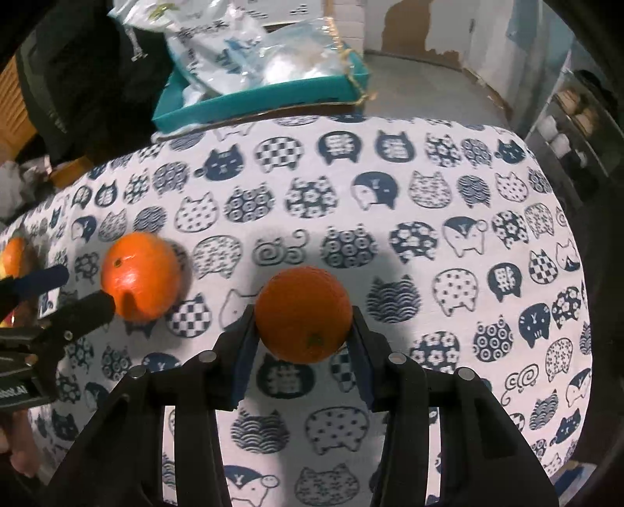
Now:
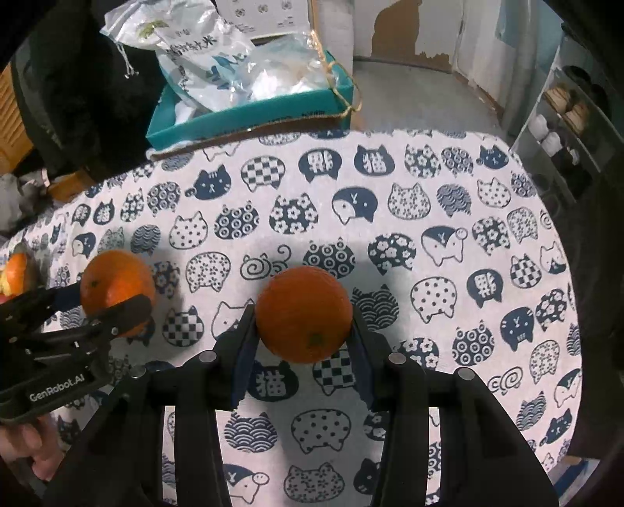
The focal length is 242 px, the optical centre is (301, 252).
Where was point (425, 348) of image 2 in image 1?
[447, 342]
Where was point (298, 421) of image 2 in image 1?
[313, 419]
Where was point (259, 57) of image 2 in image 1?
[272, 42]
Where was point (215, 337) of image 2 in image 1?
[220, 331]
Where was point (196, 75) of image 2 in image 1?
[206, 58]
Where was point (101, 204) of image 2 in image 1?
[104, 185]
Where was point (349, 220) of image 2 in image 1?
[370, 206]
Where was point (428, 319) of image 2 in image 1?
[450, 312]
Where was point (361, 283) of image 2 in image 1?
[383, 272]
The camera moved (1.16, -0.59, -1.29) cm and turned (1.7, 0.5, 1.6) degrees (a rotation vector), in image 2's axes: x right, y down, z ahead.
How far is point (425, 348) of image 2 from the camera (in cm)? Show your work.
In image 1: (447, 342)
Lens distortion: too large to triangulate
Depth: about 15.2 cm
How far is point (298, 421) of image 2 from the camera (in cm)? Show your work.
In image 1: (313, 419)
Lens distortion: too large to triangulate
Depth: about 14.0 cm
